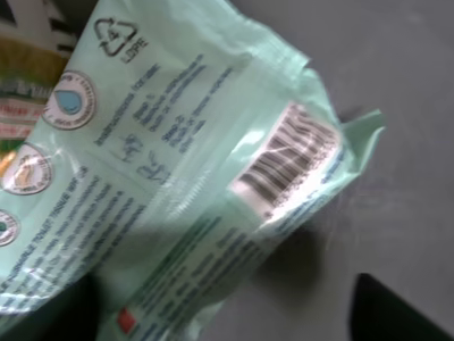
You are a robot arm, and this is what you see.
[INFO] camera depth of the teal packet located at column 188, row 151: 8.1 cm
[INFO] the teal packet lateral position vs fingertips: left: 0.5 cm
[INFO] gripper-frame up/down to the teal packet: up: 3.9 cm
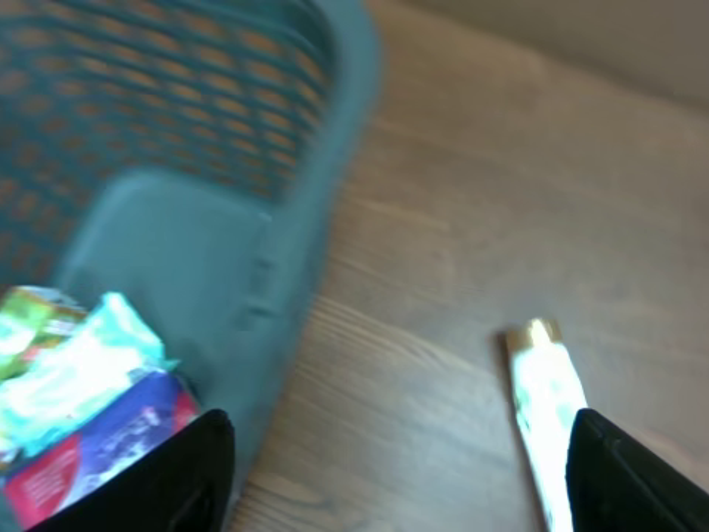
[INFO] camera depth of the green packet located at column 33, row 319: 36.9 cm
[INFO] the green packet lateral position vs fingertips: left: 27.8 cm
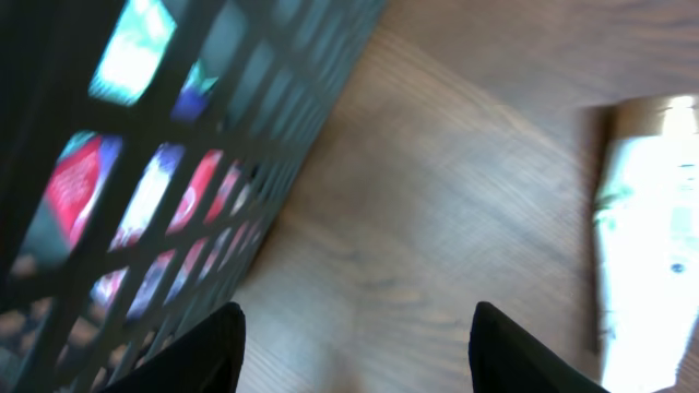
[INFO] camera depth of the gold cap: 22.0 cm
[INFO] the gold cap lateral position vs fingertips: right: 19.1 cm
